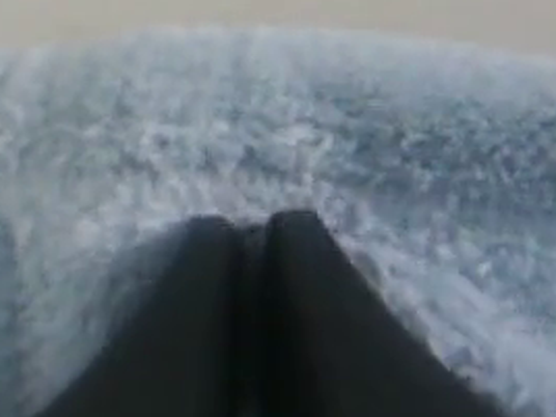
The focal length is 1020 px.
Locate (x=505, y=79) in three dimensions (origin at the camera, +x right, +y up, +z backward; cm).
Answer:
(2.8, 1.6, -12.7)

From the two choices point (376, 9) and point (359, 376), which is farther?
point (376, 9)

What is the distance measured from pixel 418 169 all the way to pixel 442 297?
0.63 inches

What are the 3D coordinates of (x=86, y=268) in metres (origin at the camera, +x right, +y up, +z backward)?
(-0.024, -0.007, -0.129)

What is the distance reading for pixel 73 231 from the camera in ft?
0.43

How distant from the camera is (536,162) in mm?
127

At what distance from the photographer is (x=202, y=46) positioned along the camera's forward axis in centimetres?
13.1

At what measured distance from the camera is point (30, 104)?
132mm

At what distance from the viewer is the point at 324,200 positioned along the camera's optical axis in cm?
13.0

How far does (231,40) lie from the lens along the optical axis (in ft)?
0.43

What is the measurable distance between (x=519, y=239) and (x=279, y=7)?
0.04 metres

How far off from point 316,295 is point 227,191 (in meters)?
0.04

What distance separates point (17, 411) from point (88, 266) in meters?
0.02

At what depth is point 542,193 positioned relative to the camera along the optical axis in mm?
128

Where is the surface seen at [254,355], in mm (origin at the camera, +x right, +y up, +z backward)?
(-3, -16, -118)

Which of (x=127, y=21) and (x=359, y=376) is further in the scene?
(x=127, y=21)

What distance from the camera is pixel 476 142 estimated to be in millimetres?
128

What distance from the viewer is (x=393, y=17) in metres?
0.13

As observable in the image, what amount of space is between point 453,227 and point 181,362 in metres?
0.06

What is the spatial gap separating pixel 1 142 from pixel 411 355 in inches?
2.70
